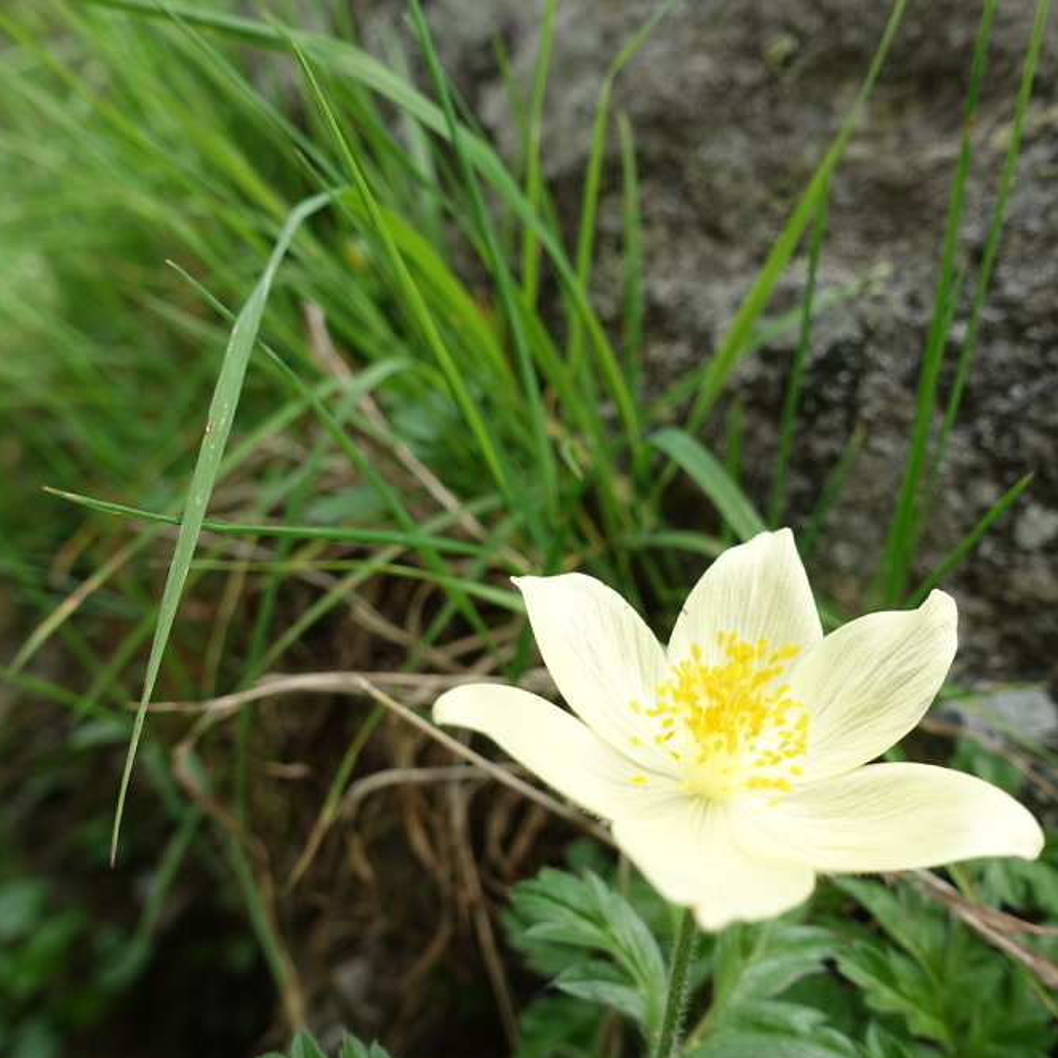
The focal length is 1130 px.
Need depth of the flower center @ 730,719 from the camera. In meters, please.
0.105 m
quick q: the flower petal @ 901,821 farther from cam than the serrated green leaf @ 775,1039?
No
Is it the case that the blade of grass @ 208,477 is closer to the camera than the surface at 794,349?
Yes
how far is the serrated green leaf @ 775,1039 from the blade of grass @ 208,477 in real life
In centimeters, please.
8.0 cm
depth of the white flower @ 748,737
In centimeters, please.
10.5 cm
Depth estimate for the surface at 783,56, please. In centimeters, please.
17.3 cm
